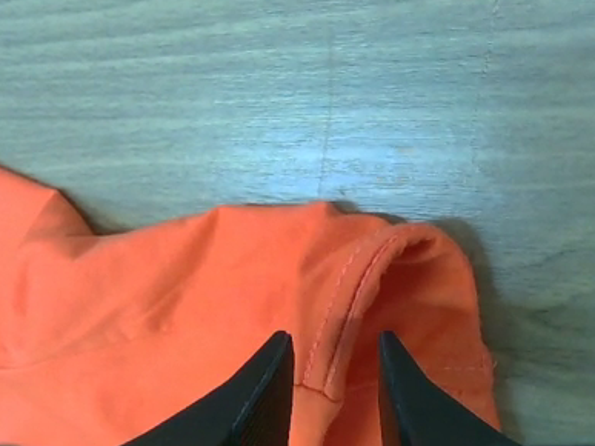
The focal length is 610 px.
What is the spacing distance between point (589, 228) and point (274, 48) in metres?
0.107

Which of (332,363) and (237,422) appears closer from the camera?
(237,422)

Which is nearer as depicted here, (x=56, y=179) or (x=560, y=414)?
(x=560, y=414)

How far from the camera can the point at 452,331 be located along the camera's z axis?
166mm

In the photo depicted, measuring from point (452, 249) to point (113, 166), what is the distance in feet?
0.431

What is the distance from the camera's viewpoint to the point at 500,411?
0.168 metres

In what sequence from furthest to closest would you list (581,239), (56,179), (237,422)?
1. (56,179)
2. (581,239)
3. (237,422)

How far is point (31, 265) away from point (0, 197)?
0.044 m

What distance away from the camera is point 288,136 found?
193 millimetres

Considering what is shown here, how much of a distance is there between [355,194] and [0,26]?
16.2 cm

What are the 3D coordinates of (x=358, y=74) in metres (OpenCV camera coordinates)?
(0.018, -0.043, 0.180)

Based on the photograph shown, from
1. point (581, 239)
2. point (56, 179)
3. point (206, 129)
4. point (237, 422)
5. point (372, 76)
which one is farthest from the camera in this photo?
point (56, 179)

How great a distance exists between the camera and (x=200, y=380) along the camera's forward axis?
8.10 inches

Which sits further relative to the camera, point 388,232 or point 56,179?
point 56,179

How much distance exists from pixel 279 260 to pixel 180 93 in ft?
0.226

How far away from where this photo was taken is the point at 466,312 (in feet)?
0.538

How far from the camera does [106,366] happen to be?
221mm

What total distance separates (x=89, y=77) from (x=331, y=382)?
0.143m

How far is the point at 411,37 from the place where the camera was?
0.171 meters

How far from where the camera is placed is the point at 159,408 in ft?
0.704

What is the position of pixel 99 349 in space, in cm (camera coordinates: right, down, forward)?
(-7.0, 4.5, 22.0)

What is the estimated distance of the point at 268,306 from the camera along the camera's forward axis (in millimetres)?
190

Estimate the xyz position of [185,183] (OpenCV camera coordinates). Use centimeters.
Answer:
(-3.8, -1.3, 21.5)
